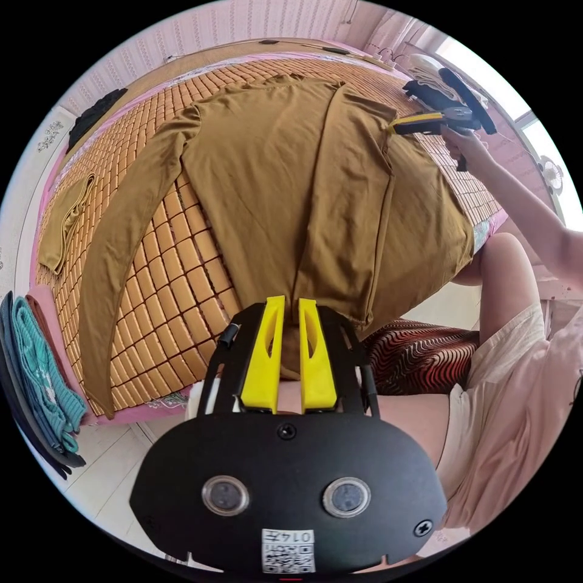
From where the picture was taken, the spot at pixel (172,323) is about 7.9 in away.
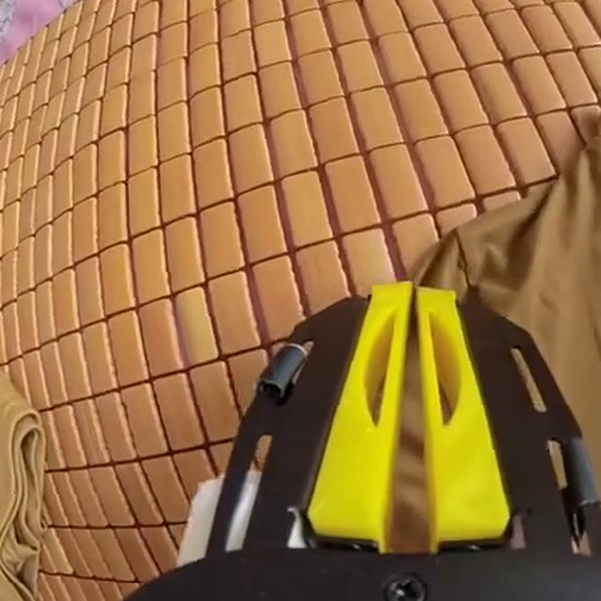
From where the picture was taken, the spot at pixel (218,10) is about 10.0 in away.
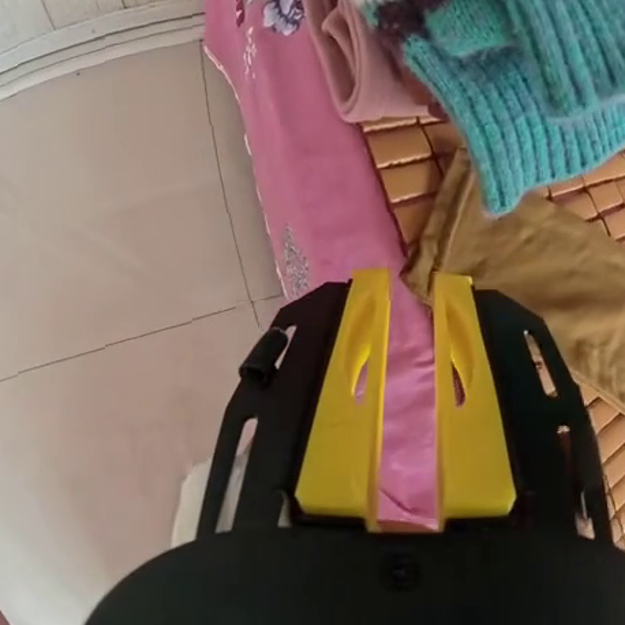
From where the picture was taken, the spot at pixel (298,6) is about 8.2 in away.
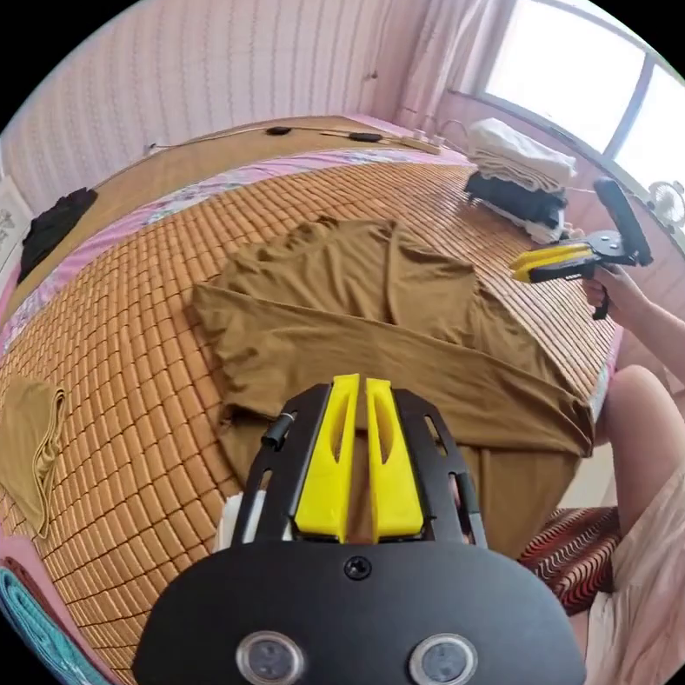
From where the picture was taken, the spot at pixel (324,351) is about 13.4 in away.
